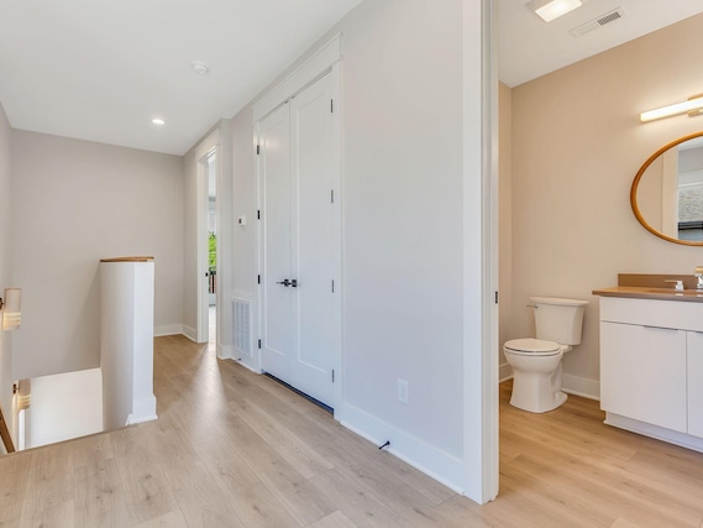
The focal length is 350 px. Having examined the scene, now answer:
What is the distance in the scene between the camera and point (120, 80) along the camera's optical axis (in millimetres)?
2995

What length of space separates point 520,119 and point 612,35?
813 mm

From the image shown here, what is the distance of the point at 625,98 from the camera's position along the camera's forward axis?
267 centimetres

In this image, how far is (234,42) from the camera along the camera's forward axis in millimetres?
2515

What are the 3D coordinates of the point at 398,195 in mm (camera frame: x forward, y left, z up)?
(1938, -252, 370)

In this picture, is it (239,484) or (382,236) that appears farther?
(382,236)

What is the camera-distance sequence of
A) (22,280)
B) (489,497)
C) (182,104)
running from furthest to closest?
1. (22,280)
2. (182,104)
3. (489,497)

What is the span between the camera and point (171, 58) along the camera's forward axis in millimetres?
2681

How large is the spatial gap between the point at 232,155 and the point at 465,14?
286 centimetres

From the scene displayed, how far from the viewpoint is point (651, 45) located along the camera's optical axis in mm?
2553

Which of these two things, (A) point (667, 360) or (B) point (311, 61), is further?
(B) point (311, 61)

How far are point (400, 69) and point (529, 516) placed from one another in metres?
2.18

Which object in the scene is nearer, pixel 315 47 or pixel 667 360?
pixel 667 360

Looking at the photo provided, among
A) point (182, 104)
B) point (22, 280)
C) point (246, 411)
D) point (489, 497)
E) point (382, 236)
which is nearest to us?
point (489, 497)

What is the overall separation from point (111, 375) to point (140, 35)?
2.85 m

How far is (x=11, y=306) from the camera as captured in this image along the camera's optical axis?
3.41m

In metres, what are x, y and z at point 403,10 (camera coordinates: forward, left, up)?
(1.89, -0.27, 1.34)

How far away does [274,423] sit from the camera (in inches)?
90.5

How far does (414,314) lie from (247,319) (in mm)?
2160

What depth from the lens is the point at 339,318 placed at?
236cm

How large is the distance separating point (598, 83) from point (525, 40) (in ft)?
2.29

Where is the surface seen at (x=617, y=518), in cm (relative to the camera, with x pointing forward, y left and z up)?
(150, -108, -104)

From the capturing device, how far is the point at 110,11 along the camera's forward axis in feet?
7.05
